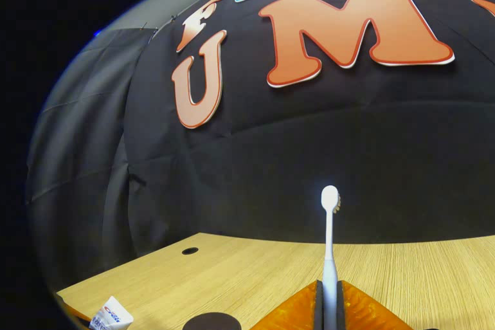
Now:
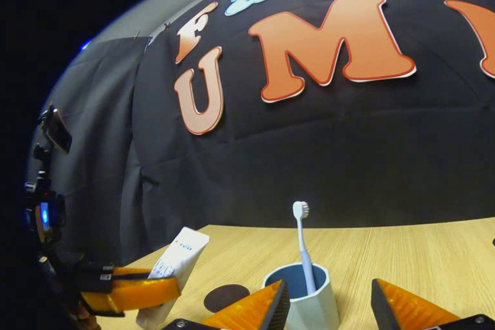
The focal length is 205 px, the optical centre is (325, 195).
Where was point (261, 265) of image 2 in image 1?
[257, 290]
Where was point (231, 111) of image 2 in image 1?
[230, 99]
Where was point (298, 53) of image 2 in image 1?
[316, 32]
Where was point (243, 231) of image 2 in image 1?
[237, 242]
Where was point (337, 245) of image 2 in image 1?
[354, 265]
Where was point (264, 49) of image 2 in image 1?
[275, 29]
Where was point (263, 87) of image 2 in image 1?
[271, 70]
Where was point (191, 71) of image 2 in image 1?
[190, 59]
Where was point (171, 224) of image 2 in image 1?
[158, 229]
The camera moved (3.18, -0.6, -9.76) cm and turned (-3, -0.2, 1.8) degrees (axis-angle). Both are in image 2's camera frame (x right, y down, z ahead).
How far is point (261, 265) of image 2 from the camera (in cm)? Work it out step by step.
In image 1: (257, 290)
Lens distortion: too large to triangulate
Depth by eye ≈ 39.9 cm
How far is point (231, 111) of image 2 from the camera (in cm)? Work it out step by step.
In image 1: (230, 99)
Lens distortion: too large to triangulate
Depth by eye ≈ 48.7 cm
